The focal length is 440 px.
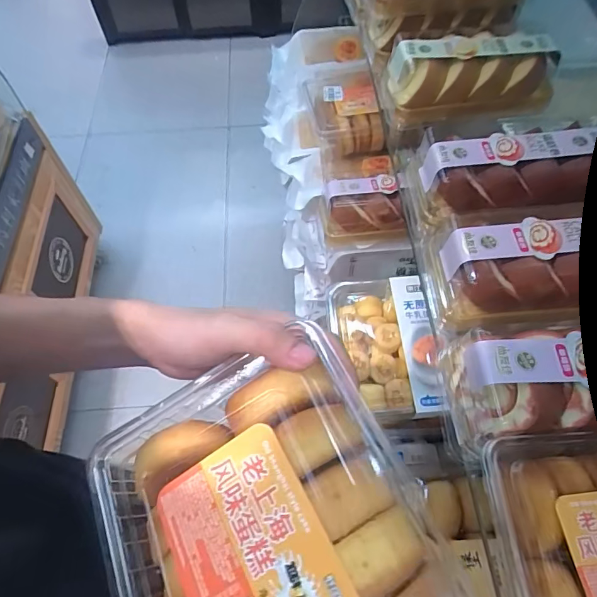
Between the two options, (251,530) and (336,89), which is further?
(336,89)

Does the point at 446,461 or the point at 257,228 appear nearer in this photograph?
the point at 446,461

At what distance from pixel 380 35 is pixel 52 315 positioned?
0.602 meters

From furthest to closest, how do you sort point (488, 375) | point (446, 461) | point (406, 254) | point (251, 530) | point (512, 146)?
point (406, 254)
point (446, 461)
point (512, 146)
point (488, 375)
point (251, 530)

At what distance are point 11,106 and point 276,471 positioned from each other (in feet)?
3.998

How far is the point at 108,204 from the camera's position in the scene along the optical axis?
5.434ft

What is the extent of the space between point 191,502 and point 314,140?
2.152 ft

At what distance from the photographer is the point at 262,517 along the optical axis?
0.667ft

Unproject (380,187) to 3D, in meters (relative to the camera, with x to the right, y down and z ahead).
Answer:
(0.117, -0.160, 0.637)

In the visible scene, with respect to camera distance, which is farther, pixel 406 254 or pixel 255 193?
pixel 255 193

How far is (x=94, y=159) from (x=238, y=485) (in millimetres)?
1798

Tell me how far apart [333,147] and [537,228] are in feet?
1.302

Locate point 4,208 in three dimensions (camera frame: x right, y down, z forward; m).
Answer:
(-0.666, -0.205, 1.002)

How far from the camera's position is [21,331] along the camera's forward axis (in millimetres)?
285

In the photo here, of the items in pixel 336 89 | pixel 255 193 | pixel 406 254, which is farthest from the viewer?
pixel 255 193

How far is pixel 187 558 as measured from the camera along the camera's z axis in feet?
0.678

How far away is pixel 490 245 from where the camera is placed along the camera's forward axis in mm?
400

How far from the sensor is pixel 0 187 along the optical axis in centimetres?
101.6

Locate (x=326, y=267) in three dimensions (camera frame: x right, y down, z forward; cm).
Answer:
(4.2, -4.5, 65.8)

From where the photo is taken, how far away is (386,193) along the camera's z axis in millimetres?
631

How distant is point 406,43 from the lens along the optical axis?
0.563 metres

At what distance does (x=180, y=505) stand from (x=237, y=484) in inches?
1.25

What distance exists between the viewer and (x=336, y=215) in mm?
625
